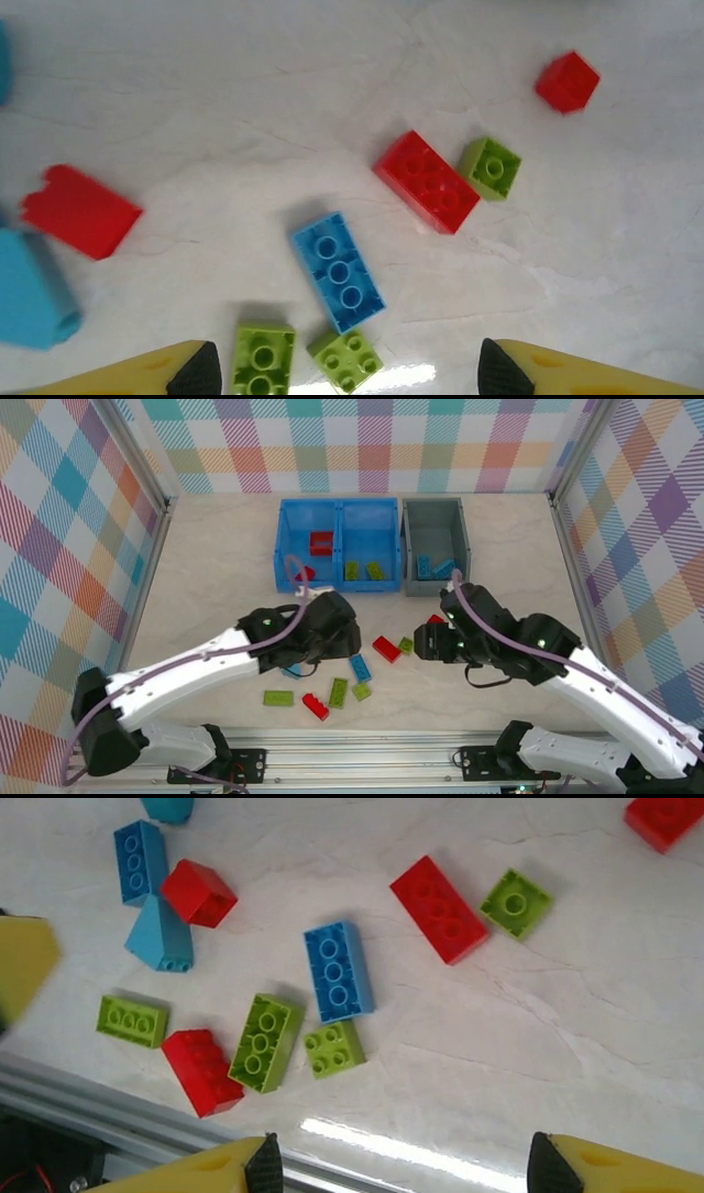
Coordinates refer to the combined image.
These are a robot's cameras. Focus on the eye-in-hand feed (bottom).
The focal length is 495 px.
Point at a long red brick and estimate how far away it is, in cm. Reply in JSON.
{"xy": [438, 910], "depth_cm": 30.5}
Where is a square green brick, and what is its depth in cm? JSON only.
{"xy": [517, 902], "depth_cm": 28.9}
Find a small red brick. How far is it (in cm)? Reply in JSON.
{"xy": [669, 808], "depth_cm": 26.2}
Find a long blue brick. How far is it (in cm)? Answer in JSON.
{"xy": [336, 969], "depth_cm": 33.3}
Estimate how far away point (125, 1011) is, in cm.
40.5
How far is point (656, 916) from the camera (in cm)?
28.1
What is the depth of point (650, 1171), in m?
0.073
